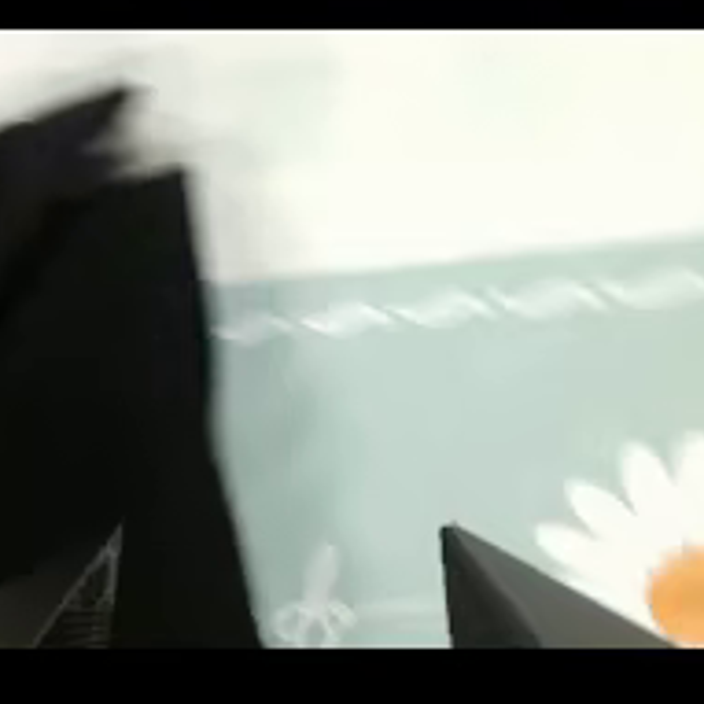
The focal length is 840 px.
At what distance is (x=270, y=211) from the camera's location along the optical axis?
0.33 metres

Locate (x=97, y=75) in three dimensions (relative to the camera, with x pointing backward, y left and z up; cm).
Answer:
(-33.6, 10.2, 11.1)

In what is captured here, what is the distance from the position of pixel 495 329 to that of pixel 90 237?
159 millimetres

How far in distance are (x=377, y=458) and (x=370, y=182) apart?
107mm

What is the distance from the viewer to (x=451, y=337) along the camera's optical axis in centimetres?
32.4

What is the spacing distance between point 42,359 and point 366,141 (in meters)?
0.15

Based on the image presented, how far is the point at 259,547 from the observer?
0.35m

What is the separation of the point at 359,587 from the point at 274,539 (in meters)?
0.04

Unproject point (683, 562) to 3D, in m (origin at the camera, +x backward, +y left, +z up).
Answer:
(-0.317, -0.119, -0.076)

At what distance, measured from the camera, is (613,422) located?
31.5 cm

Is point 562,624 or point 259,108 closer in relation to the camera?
point 562,624

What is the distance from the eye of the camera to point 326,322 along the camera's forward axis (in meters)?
0.33

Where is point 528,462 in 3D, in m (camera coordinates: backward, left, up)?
(-0.323, -0.066, -0.042)

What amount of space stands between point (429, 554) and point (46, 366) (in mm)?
166

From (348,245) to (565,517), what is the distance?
131mm

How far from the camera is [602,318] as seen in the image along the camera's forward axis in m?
0.31

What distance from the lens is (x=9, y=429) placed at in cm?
31.4

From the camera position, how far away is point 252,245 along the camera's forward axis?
338 mm

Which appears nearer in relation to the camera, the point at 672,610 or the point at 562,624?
the point at 562,624

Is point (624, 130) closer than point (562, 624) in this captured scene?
No

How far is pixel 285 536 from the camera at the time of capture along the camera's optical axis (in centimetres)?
34.5
